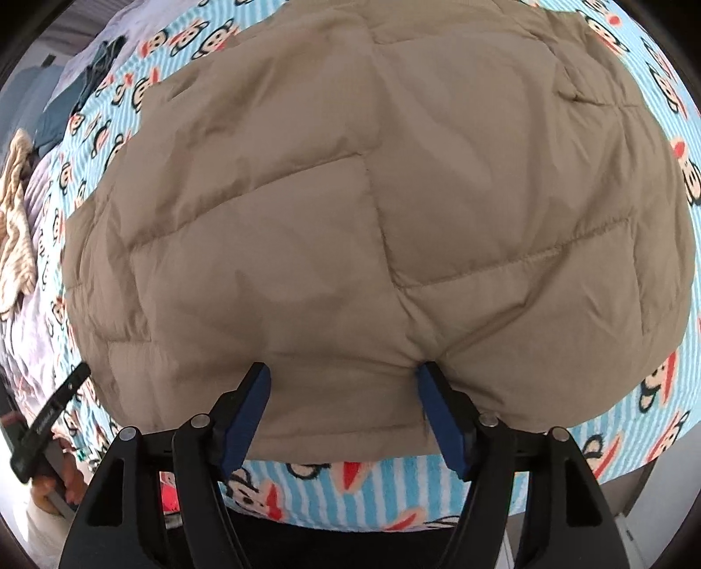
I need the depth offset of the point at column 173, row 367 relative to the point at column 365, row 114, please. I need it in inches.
1.9
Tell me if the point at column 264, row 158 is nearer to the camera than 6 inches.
yes
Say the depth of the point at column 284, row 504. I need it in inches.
6.7
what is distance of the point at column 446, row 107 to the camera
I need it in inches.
3.2
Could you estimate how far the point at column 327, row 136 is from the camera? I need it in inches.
3.8
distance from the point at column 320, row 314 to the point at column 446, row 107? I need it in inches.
4.1
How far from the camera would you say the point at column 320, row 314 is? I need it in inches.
4.5
